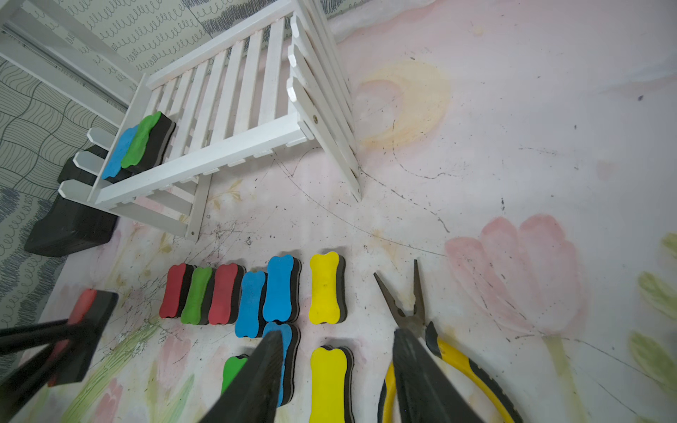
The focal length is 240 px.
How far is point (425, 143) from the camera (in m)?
0.301
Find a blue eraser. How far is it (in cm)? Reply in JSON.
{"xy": [250, 323], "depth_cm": 27.9}
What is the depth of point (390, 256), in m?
0.265
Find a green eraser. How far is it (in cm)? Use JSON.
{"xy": [229, 367], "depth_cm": 26.7}
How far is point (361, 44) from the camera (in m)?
0.424
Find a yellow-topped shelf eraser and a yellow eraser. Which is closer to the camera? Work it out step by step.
Yellow-topped shelf eraser: at (328, 266), depth ≈ 26.7 cm
Yellow eraser: at (330, 360), depth ≈ 23.1 cm
Comparison: 23.1 < 26.7
Closer to the camera: yellow eraser
